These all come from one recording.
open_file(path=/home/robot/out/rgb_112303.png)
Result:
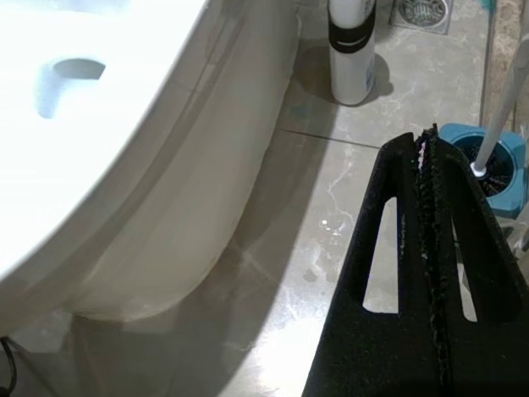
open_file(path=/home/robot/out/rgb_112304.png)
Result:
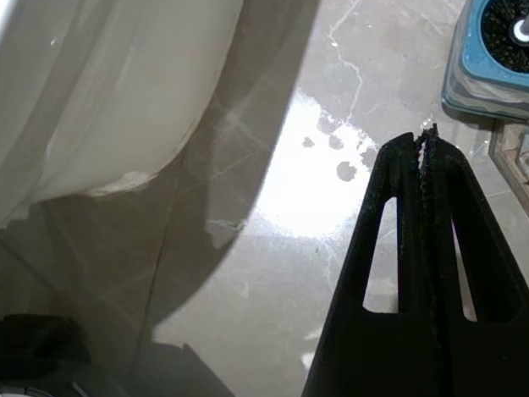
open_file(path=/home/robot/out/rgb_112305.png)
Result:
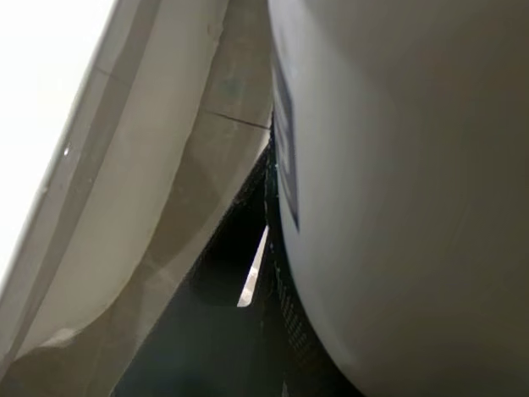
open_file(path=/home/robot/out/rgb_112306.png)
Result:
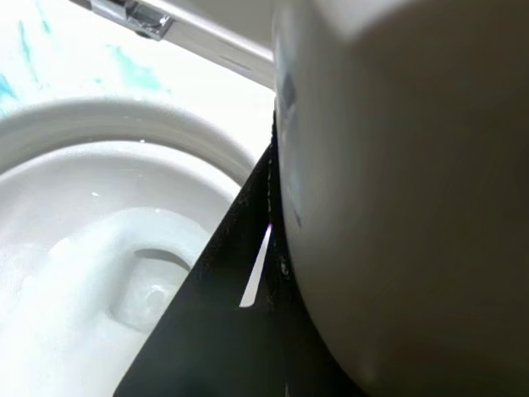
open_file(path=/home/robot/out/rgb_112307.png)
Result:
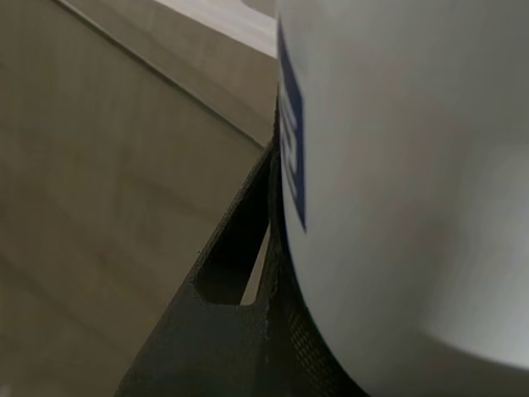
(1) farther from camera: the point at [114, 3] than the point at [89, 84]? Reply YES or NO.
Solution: NO
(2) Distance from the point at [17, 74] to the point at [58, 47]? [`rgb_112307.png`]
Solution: 0.12 m
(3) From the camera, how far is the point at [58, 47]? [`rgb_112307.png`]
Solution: 0.80 m
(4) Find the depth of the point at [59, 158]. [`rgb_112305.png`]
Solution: 0.28 m
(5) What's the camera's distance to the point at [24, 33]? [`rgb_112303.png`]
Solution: 0.61 m
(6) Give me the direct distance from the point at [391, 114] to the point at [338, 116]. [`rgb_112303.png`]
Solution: 0.08 m
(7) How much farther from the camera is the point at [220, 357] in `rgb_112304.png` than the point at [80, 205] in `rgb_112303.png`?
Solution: 0.26 m
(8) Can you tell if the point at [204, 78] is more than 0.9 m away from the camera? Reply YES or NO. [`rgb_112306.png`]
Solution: NO
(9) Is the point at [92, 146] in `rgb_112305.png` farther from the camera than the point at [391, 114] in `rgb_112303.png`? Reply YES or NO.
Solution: NO
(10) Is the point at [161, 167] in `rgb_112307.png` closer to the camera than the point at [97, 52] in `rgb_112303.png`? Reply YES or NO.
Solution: NO
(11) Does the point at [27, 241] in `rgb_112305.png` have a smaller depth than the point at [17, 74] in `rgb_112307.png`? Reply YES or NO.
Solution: YES
